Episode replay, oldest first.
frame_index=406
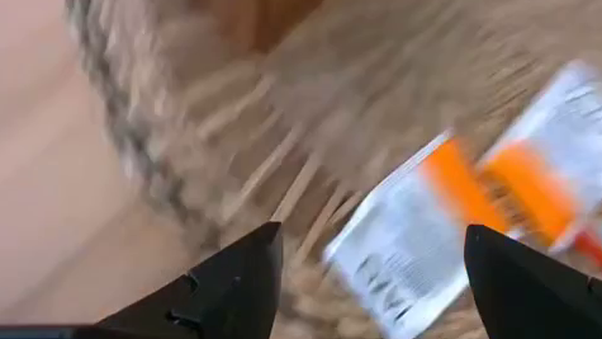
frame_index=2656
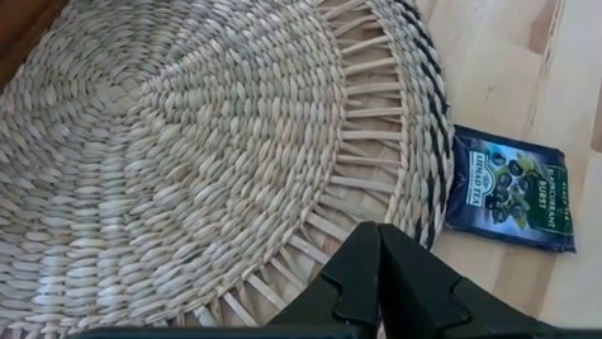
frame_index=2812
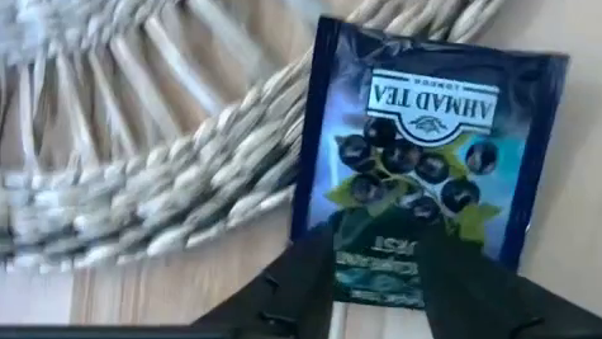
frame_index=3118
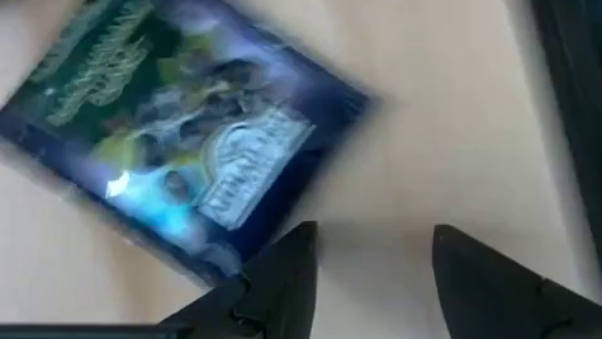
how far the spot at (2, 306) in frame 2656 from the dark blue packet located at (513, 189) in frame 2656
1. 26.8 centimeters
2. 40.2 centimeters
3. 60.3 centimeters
1
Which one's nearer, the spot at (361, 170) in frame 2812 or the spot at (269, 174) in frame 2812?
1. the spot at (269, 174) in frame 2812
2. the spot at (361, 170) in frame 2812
2
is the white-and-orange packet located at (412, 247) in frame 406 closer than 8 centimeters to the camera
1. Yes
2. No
2
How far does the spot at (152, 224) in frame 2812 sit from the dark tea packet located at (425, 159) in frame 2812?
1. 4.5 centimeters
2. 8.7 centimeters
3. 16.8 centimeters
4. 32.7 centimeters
2
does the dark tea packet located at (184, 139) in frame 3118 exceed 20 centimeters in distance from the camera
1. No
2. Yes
1
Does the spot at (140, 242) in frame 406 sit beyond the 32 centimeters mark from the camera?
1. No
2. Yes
1
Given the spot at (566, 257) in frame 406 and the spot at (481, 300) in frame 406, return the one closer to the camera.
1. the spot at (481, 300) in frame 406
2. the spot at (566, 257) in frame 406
1
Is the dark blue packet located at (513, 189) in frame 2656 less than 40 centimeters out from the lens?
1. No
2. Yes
2
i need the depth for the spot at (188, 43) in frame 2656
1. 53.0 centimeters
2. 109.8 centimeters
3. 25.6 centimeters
3
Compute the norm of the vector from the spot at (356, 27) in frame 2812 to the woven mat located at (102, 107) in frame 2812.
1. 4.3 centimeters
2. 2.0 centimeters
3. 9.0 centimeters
3
